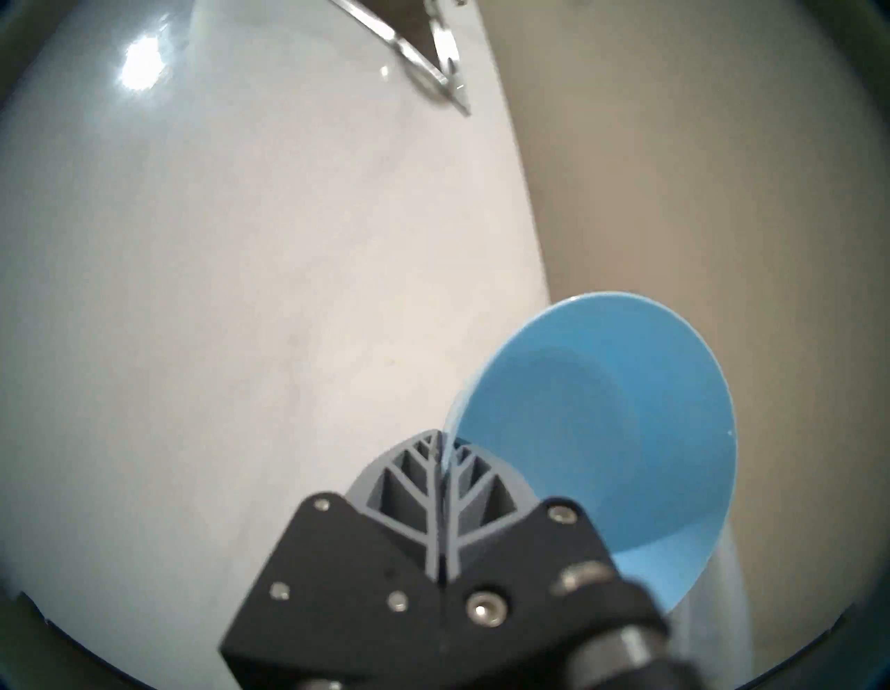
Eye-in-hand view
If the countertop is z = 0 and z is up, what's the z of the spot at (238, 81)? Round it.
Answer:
It's 0 centimeters up.
